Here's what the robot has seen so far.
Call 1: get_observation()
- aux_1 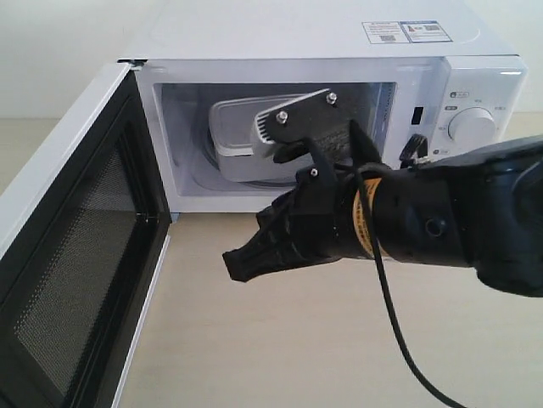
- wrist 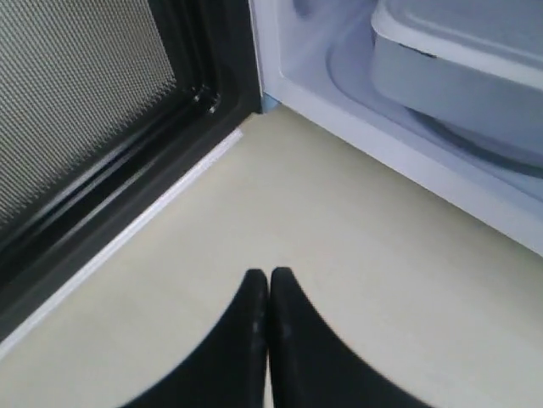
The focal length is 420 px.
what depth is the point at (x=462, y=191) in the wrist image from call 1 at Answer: 271 millimeters.
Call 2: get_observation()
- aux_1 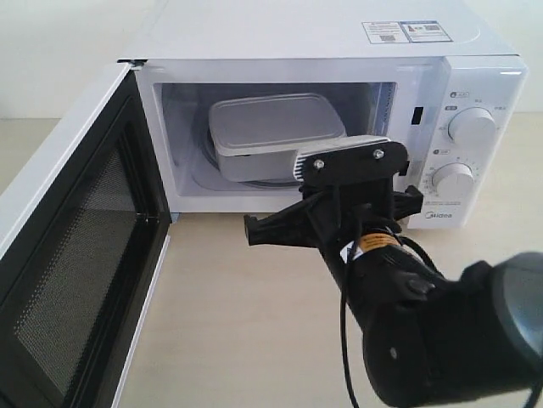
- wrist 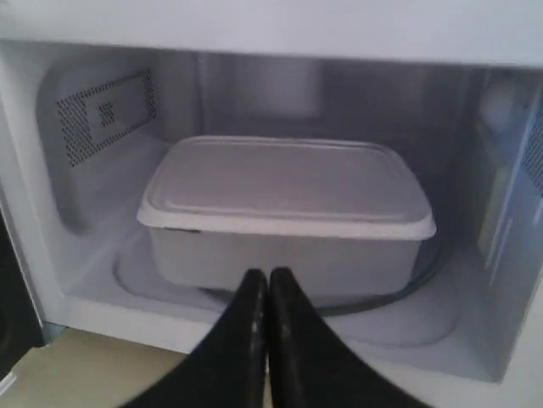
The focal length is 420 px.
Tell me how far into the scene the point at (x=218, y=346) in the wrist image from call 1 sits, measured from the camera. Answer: 78 millimeters.
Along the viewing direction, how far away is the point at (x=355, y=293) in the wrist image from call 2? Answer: 275 millimeters.
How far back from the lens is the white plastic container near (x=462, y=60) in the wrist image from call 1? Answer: 231 millimeters.
